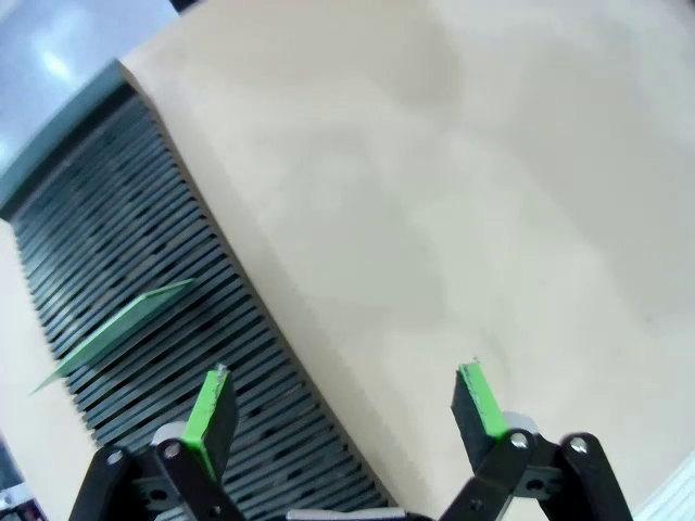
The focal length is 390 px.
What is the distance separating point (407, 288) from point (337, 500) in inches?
5.77

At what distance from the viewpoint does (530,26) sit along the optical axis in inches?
10.74

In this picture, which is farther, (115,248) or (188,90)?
(188,90)

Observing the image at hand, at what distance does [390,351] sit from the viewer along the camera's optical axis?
0.251 metres

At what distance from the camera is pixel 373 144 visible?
0.883ft

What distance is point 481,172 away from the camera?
0.855ft

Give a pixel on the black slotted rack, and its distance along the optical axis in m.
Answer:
(130, 216), 0.255 m

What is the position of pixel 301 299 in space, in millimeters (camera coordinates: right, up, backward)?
(-30, -22, -260)

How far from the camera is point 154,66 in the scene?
29.7 cm

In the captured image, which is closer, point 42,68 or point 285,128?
point 285,128

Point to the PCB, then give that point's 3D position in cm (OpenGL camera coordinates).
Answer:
(122, 330), at (-15.3, -4.4, -23.6)

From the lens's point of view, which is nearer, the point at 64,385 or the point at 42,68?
the point at 64,385

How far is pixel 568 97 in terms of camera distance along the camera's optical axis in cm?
26.2

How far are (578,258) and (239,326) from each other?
0.237 m

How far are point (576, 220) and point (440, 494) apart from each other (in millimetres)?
217

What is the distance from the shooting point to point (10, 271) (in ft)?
0.899

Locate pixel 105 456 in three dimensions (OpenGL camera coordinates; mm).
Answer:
(-65, -51, -84)

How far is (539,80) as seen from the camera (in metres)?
0.266

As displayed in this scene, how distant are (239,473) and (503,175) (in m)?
0.273
